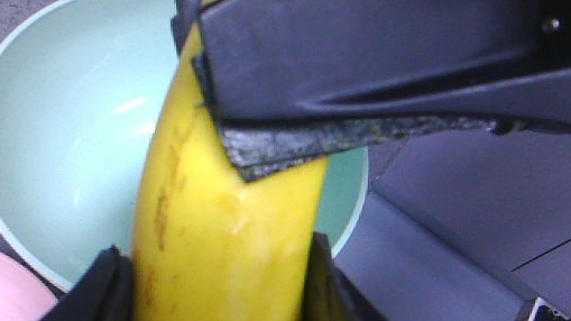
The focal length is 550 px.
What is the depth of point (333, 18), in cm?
9.2
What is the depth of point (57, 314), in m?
0.091
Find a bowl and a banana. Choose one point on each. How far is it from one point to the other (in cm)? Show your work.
Bowl: at (70, 93), depth ≈ 33.1 cm
Banana: at (221, 244), depth ≈ 10.4 cm
Difference across the image ≈ 11.2 cm
Depth difference = 33.1 - 10.4 = 22.7 cm
Distance = √(difference across the image² + depth difference²) = √(11.2² + 22.7²) = 25.3 cm
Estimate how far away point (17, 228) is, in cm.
24.8
